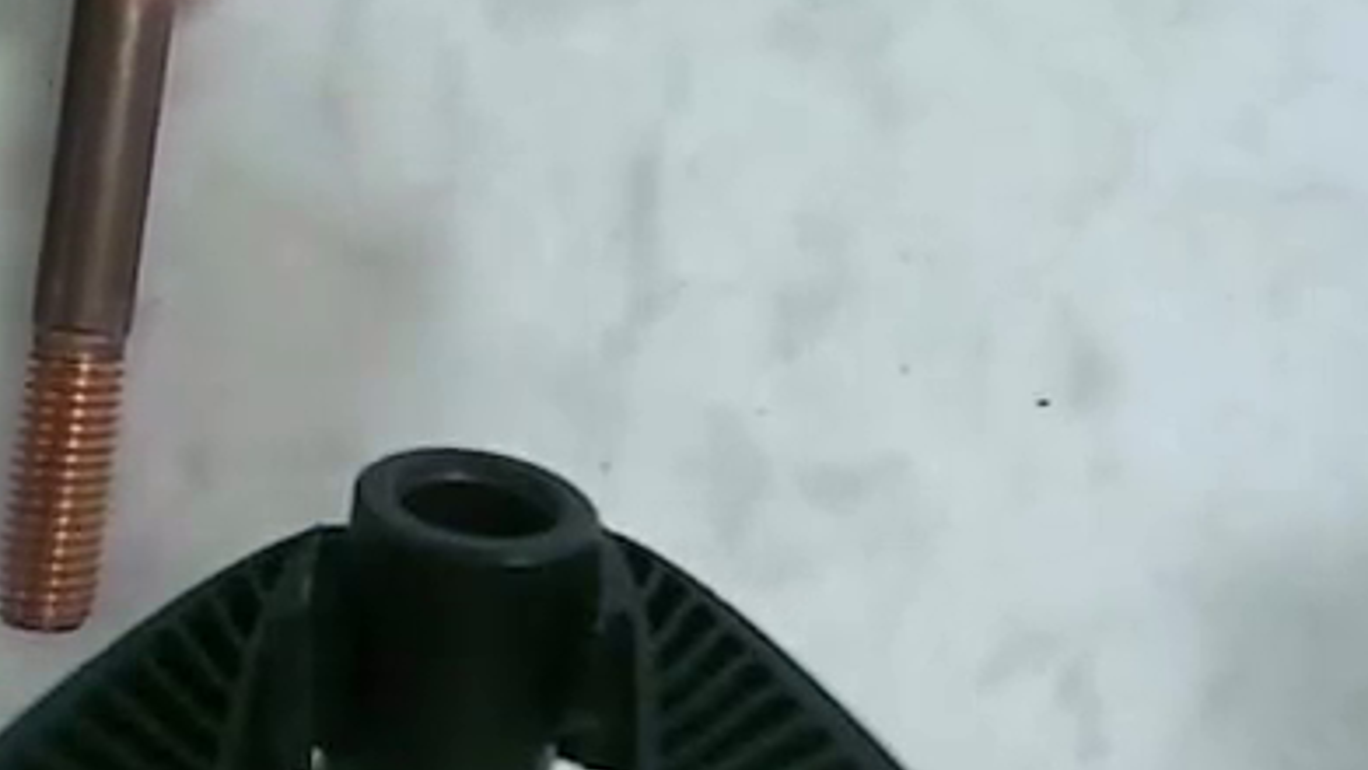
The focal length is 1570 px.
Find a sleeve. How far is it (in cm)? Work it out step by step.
Position in the image: (449, 743)
Opposite edges: (318, 664), (562, 740)
Size in pixels = sqrt((562 - 318)**2 + (740 - 664)**2) = 256 px
Physical size ~ 2.0 cm
Distance from the camera = focal length * physical size / size in pixels = 1570 * 2.0 / 256 = 12.3 cm
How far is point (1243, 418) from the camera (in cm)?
16.0
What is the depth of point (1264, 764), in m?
0.16
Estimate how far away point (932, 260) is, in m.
0.16
